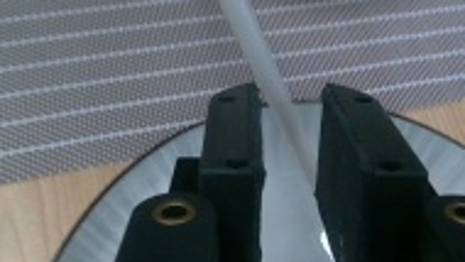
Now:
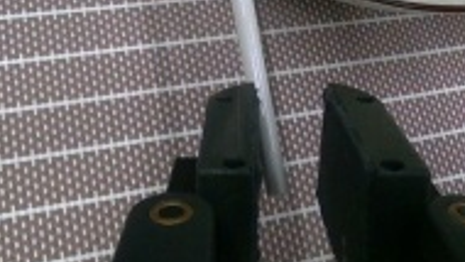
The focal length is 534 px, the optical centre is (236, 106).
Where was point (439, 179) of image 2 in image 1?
[364, 68]
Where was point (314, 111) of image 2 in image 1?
[284, 32]
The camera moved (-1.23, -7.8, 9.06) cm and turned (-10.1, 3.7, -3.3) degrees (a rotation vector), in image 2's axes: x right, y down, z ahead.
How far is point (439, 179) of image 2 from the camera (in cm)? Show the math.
In image 1: (364, 68)
Lens distortion: small
With the camera's turn undone = (364, 68) rotated by (10.1, -3.7, 3.3) degrees = (336, -21)
Parallax in y = -21 - 179 = -200 px
Pixels from centre = -21 - 106 = -127 px
Depth = (focal length * move down - pixels from centre * move ahead) / parallax = (534 * (-7.8) - (-127) * 9.06) / (-200) = (-4165.2 - (-1150.62)) / (-200) = -3014.58 / (-200) = 15.1 cm
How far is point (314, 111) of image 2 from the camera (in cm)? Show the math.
In image 1: (284, 32)
Lens distortion: small
With the camera's turn undone = (284, 32) rotated by (10.1, -3.7, 3.3) degrees = (258, -65)
Parallax in y = -65 - 111 = -176 px
Pixels from centre = -65 - 106 = -171 px
Depth = (focal length * move down - pixels from centre * move ahead) / parallax = (534 * (-7.8) - (-171) * 9.06) / (-176) = (-4165.2 - (-1549.26)) / (-176) = -2615.94 / (-176) = 14.9 cm
